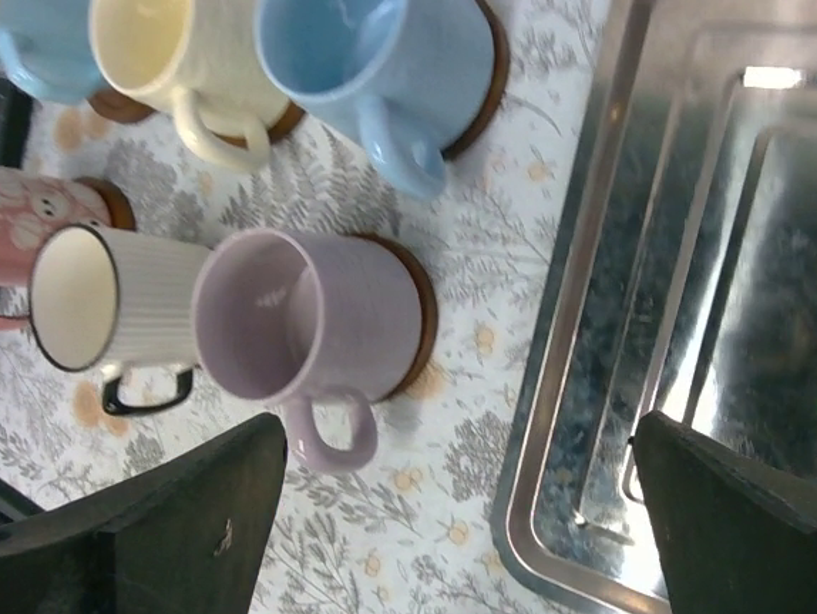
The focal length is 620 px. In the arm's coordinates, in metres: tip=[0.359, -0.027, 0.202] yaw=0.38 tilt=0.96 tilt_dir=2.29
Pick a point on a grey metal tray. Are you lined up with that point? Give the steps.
Grey metal tray: at (779, 257)
Where the gripper would land if it went straight down: (625, 384)
Error right in the image ≈ 0.073 m
Error up in the image ≈ 0.062 m
Image right, in the arm's axes = (cos(yaw), sin(yaw)) = (cos(0.38), sin(0.38)) = (0.929, 0.371)
Image up, in the arm's axes = (-sin(yaw), cos(yaw)) = (-0.371, 0.929)
Move = error right × image right + error up × image up = 0.073 × (0.929, 0.371) + 0.062 × (-0.371, 0.929) = (0.045, 0.085) m
New position = tip + move = (0.359, -0.027) + (0.045, 0.085) = (0.404, 0.058) m
Distance to move = √(0.045² + 0.085²) = 0.096 m
Lined up (within 0.02 m)? 0.096 ≥ 0.02, so no
